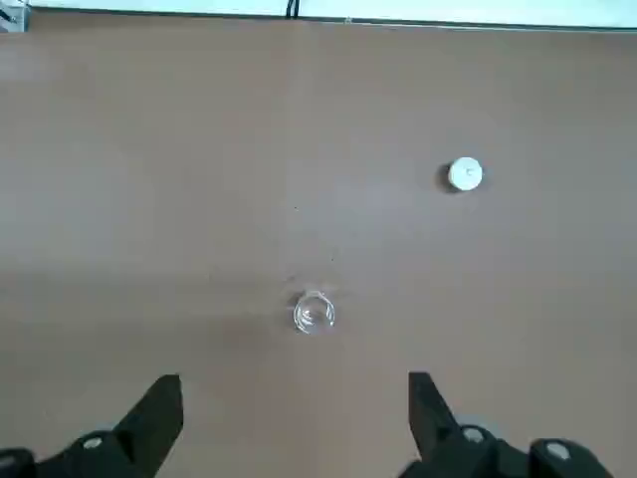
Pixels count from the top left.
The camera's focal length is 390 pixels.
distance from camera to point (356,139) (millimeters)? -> The distance from the camera to point (356,139) is 628 mm.
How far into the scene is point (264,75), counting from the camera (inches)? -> From the viewpoint of this photo, point (264,75) is 24.5 in away.
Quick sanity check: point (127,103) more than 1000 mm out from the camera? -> no
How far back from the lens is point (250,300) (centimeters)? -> Point (250,300) has a depth from the camera of 62.7 cm.
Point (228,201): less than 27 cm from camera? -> no
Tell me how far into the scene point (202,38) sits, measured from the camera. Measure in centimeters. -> Point (202,38) appears at a camera distance of 62.0 cm.
